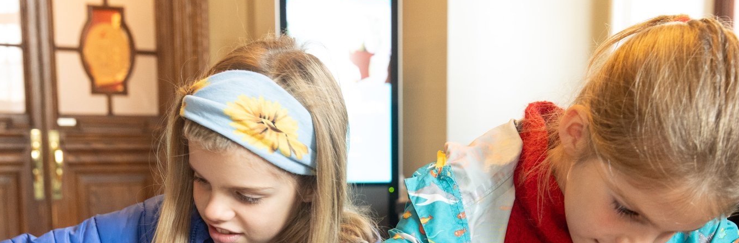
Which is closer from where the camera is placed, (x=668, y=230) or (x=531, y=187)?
(x=668, y=230)

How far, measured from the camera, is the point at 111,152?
285cm

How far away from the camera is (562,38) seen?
230cm

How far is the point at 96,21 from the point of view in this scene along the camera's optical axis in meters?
2.79

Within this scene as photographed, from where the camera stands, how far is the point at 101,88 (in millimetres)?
2842

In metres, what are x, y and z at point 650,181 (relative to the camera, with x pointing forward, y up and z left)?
(0.62, -0.07, -0.32)

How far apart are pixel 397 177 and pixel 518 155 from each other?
141cm

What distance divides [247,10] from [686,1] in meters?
1.83

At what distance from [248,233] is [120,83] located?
7.45ft

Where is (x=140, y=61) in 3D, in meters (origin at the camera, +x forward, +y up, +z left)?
(2.86, 0.31, 1.19)

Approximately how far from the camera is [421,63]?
7.80 ft

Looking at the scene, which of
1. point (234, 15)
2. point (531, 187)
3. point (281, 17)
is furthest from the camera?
point (234, 15)

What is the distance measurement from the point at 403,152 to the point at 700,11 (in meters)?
1.34

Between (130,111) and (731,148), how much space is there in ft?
9.27

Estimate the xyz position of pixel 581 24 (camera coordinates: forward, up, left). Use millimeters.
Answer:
(2307, 410, -894)

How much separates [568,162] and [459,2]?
59.9 inches

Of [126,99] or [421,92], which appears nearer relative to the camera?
[421,92]

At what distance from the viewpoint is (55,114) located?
2777 mm

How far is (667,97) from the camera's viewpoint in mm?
589

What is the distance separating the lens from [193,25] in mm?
2627

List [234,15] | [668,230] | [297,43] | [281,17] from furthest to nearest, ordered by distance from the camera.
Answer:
[234,15] > [281,17] > [297,43] > [668,230]

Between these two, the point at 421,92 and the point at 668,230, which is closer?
the point at 668,230

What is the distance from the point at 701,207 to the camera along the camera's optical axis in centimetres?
63
